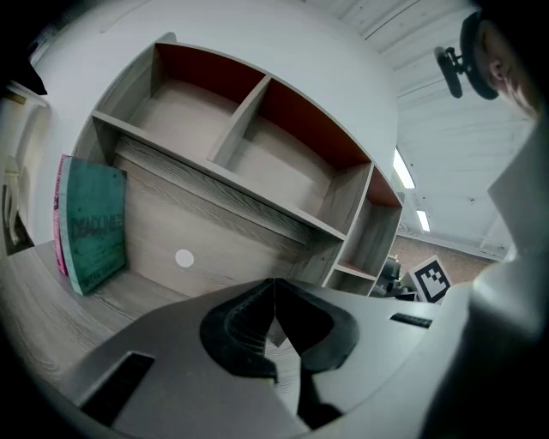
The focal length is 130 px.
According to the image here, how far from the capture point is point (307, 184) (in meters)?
0.36

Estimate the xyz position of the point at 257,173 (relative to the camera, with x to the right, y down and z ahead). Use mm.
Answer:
(-37, -110, 316)

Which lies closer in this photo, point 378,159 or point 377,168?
point 377,168

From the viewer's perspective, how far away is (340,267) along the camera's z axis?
0.892ft

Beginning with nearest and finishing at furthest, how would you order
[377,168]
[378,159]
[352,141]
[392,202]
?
[352,141] < [377,168] < [392,202] < [378,159]

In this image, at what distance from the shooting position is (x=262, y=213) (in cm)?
31.8

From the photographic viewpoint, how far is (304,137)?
316 millimetres

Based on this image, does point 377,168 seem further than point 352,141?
Yes

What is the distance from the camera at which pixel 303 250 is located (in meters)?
0.37

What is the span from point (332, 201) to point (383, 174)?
6.50 inches

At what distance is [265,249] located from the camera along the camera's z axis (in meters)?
0.35

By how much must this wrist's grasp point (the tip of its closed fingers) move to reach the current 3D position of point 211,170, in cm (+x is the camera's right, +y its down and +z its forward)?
(-9.5, -12.0, 5.9)

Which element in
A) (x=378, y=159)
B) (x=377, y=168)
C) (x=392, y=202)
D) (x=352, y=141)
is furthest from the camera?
(x=378, y=159)

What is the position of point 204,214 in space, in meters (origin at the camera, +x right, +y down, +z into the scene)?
(-0.163, -0.005, 0.290)

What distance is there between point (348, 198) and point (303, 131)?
0.21 metres

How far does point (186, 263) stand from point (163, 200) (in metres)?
0.17

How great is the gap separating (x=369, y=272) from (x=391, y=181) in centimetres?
48.2

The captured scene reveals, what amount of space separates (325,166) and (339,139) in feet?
0.39

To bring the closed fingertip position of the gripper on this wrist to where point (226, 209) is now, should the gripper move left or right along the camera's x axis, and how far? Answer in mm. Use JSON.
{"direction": "left", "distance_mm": 119}

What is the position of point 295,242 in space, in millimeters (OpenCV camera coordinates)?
(68, 75, 373)

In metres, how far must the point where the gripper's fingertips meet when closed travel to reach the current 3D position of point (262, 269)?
0.27

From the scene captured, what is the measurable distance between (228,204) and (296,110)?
26.4 cm

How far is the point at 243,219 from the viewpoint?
1.047 ft

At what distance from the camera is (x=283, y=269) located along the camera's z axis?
376 millimetres

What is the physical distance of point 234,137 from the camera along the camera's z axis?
218mm

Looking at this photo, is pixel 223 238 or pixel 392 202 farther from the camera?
pixel 392 202

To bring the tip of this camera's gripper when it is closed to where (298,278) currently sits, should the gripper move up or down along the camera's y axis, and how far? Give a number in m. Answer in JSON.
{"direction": "down", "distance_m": 0.116}
